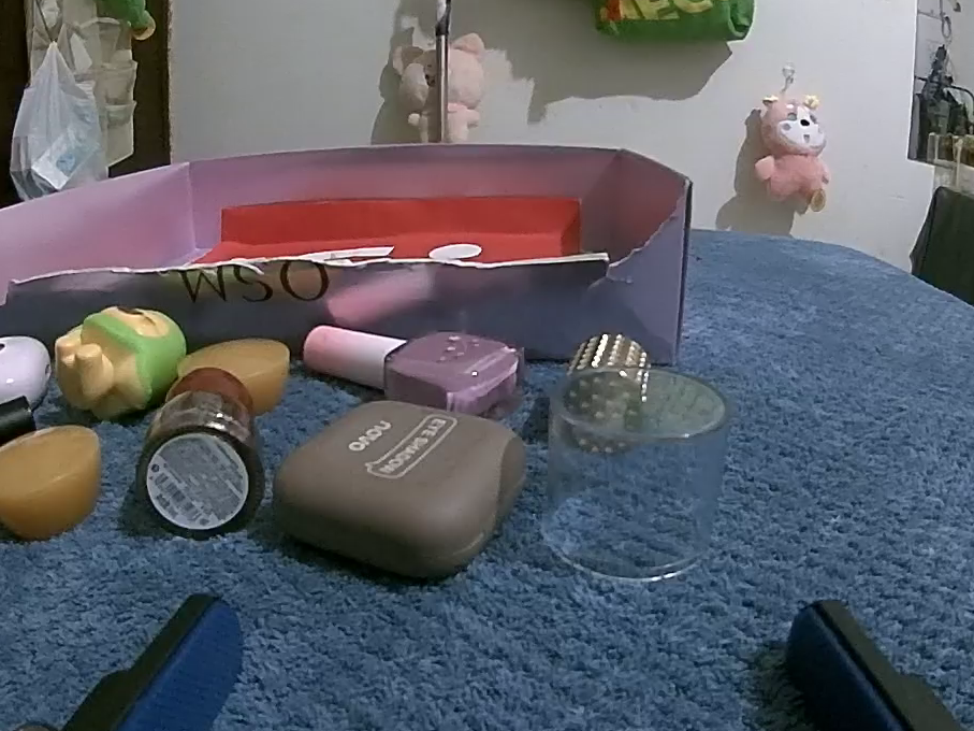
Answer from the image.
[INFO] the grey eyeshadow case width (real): 1.9 inches.
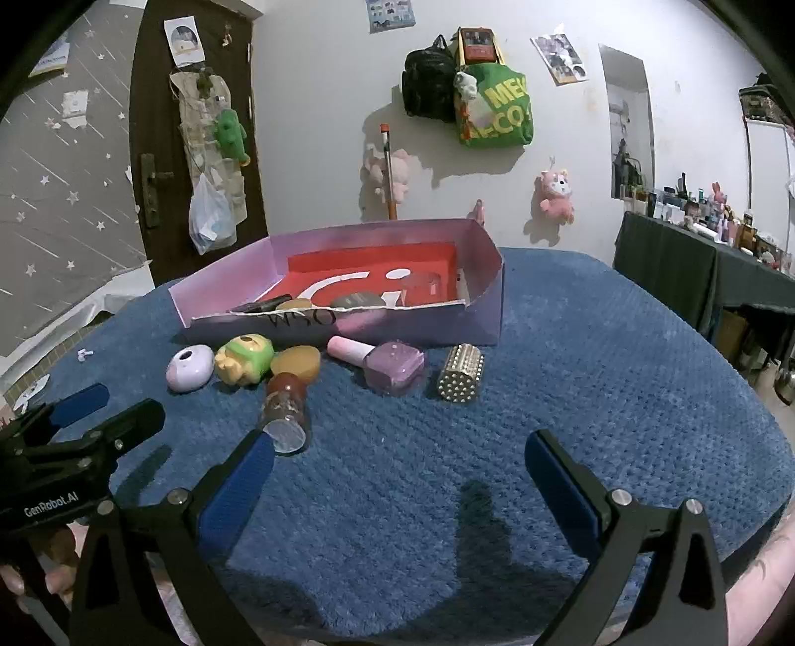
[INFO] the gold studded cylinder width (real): 0.9 inches.
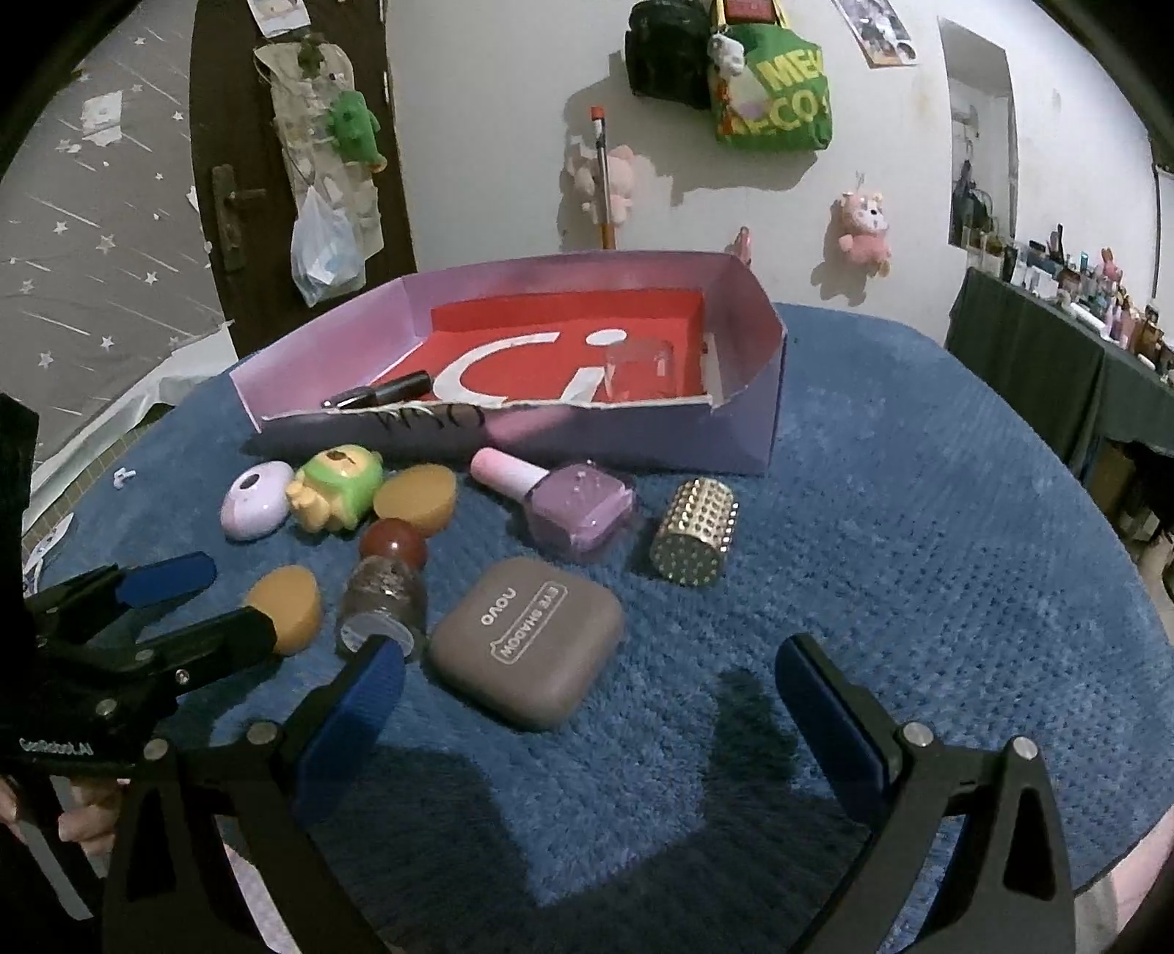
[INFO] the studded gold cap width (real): 0.9 inches.
